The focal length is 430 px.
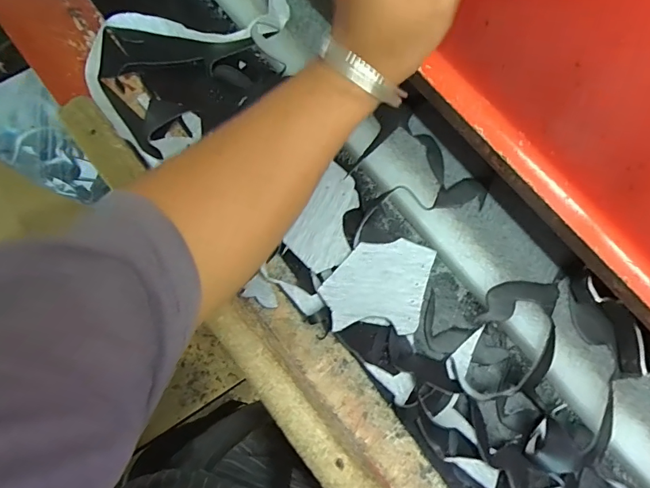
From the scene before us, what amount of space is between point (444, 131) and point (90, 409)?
41.7 centimetres

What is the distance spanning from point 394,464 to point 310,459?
0.09m

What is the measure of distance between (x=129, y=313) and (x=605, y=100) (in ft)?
1.09

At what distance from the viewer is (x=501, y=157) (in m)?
0.39

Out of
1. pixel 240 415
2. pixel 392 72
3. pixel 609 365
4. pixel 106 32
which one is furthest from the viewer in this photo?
pixel 240 415

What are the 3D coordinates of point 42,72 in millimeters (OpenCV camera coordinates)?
(-336, -203, 508)

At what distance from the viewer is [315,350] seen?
0.43m

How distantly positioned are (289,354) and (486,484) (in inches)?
8.58

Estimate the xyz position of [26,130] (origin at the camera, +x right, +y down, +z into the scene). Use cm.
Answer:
(-65.8, -24.9, 94.2)

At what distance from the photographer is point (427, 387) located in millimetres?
415

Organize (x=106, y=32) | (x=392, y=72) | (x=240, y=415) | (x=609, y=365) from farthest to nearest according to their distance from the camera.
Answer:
1. (x=240, y=415)
2. (x=106, y=32)
3. (x=609, y=365)
4. (x=392, y=72)

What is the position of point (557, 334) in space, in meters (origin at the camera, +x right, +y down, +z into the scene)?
(0.222, 0.086, 0.407)

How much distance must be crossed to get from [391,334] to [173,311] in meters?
0.26

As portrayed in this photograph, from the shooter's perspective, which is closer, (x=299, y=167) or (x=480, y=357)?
(x=299, y=167)

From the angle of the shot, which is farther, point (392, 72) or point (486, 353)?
point (486, 353)

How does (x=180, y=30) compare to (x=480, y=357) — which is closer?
(x=480, y=357)

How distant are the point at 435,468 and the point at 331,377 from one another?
126mm

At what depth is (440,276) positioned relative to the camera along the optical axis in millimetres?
464

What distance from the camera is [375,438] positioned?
0.41 metres

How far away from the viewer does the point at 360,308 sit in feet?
1.41

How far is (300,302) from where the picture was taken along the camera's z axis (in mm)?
432

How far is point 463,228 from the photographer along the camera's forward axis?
1.455 feet

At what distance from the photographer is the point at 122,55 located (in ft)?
1.76
